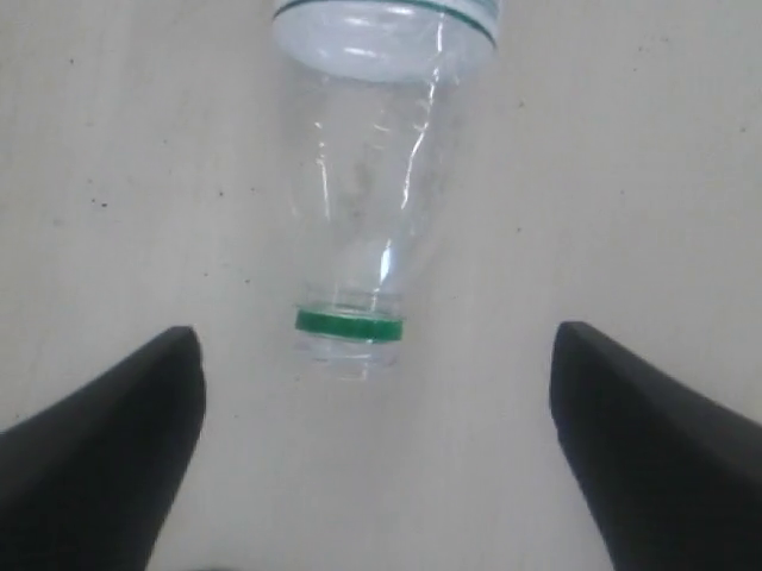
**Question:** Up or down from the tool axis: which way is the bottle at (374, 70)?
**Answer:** up

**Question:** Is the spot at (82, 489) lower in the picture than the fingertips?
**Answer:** yes

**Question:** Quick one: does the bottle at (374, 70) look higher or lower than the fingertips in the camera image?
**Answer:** higher

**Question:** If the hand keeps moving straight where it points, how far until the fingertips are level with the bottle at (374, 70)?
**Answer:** 4.5 inches

